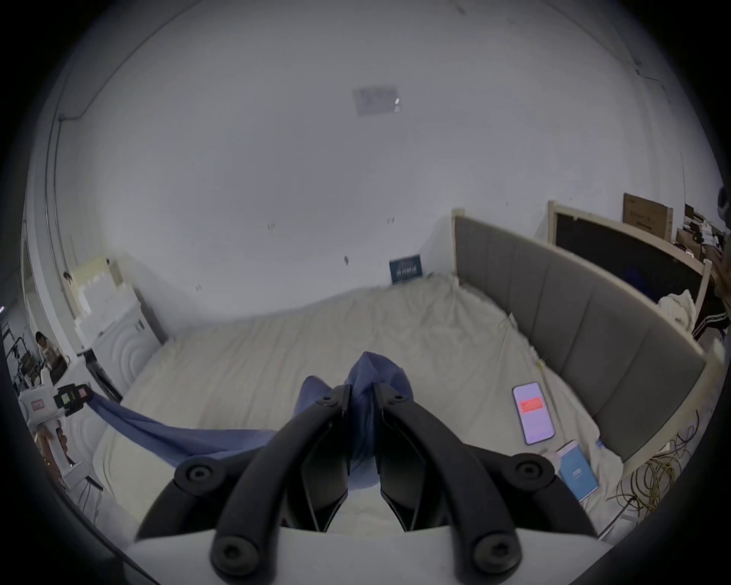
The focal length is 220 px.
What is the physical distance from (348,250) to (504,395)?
3.096 feet

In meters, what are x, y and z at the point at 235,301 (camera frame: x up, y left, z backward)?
(-0.051, 0.811, -1.188)

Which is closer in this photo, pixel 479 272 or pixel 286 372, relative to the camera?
pixel 286 372

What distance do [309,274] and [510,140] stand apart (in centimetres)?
143.3

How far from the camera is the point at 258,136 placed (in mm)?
811

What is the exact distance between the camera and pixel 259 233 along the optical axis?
3.399 feet

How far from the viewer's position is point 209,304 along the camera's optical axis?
3.874ft

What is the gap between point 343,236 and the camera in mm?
1084

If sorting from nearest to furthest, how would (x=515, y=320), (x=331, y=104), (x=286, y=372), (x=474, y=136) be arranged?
1. (x=515, y=320)
2. (x=286, y=372)
3. (x=331, y=104)
4. (x=474, y=136)

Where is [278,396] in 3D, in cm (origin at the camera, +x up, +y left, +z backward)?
(-33.0, 28.0, -60.5)

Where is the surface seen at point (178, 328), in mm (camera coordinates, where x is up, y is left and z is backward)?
(-275, 1446, -1245)

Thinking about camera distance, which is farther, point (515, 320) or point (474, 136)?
point (474, 136)

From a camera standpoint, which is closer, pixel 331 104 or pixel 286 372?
pixel 286 372

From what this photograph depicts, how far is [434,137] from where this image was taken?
2.886ft

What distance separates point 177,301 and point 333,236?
1.215 m

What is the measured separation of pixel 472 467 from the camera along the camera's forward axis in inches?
1.70

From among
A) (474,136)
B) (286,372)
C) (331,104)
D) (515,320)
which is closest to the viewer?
(515,320)

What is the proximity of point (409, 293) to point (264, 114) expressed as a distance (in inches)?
46.14

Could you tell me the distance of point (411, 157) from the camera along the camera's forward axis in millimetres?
926

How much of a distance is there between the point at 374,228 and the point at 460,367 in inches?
30.88

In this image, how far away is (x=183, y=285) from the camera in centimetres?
110.9

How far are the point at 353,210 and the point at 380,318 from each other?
0.551 metres

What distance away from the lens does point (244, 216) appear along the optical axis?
98.5 cm
